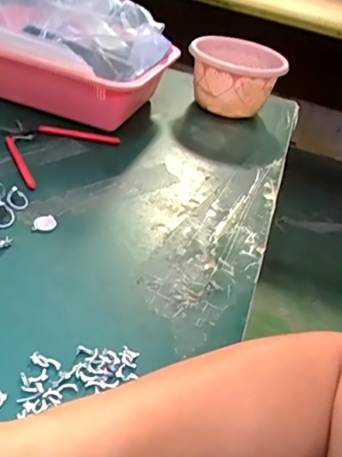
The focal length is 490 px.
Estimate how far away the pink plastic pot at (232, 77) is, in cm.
74.1
